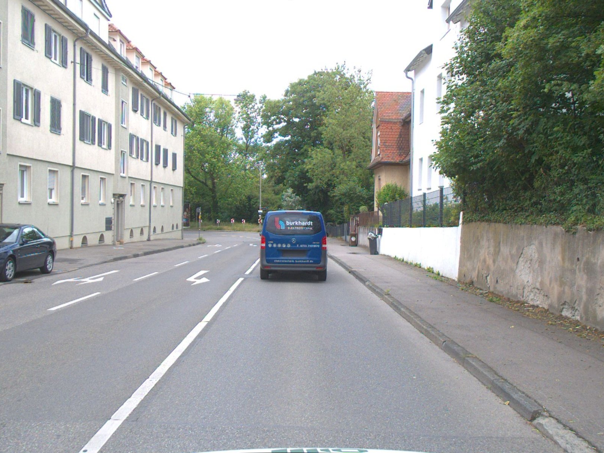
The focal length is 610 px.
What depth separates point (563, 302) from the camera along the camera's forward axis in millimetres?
10279

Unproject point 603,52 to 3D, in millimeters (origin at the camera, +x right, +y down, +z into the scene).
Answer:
(3674, -2024, 7506)

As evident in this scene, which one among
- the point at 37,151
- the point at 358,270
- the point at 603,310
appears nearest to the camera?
the point at 603,310

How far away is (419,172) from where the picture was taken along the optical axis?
2829 centimetres

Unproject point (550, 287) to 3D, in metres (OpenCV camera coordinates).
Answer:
(4.35, 1.02, 10.77)

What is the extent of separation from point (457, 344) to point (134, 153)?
35612 mm

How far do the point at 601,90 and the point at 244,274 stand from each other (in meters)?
12.9

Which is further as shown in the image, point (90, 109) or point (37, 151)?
point (90, 109)

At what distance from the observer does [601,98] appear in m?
8.63

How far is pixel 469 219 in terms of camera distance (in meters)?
15.7

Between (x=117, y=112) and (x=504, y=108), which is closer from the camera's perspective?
(x=504, y=108)

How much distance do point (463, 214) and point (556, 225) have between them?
572 cm

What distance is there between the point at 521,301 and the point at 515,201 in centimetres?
197

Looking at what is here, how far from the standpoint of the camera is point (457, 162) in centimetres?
1375

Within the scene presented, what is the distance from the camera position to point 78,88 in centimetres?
2901

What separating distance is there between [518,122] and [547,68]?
3.47ft

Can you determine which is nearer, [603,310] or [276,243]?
[603,310]

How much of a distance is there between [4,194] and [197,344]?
1710 cm

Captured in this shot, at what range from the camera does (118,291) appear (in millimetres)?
14043

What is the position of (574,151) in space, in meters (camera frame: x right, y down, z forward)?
(4.48, -1.18, 10.13)

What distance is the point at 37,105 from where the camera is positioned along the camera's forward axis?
79.7 ft

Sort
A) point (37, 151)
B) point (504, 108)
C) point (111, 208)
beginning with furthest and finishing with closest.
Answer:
point (111, 208), point (37, 151), point (504, 108)

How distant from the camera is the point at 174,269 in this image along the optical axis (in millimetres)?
20347
